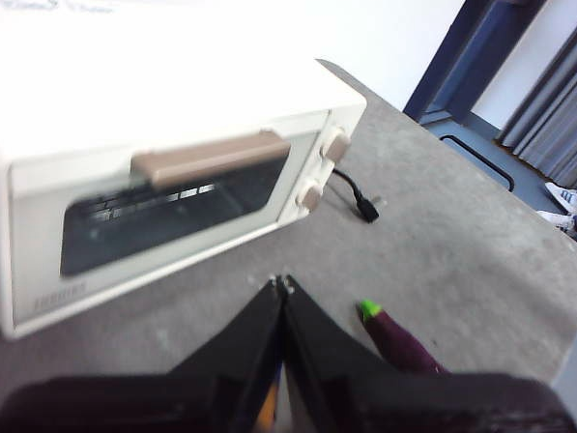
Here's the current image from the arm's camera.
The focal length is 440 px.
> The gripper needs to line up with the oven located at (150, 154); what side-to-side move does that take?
left: 95 millimetres
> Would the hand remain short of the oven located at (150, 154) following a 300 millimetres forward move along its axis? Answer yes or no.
no
